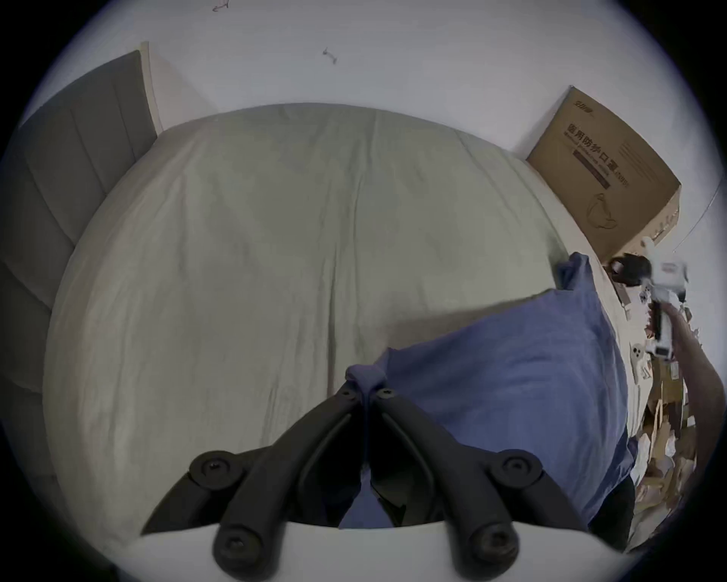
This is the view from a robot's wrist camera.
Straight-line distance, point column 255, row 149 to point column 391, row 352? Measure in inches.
Roughly 16.1 in in a straight line.
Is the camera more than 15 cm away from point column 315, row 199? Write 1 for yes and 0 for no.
1
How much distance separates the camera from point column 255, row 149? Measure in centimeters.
Around 31.0 cm.
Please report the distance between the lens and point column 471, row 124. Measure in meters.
I'd estimate 0.584 m.
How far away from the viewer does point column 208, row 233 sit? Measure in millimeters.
212 mm or so.
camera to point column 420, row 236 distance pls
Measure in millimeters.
Looks like 264 mm.
